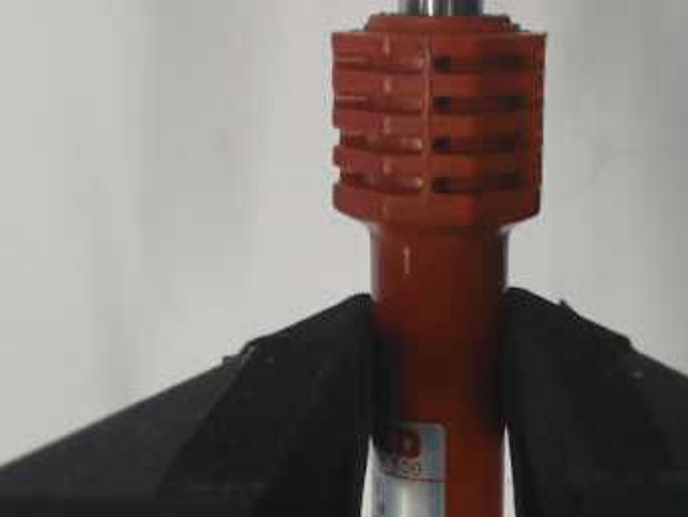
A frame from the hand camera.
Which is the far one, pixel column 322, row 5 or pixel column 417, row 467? Pixel column 322, row 5
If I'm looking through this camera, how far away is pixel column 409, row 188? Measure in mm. 147 millimeters
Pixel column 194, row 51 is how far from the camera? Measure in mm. 223 millimeters
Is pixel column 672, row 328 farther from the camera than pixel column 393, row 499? Yep
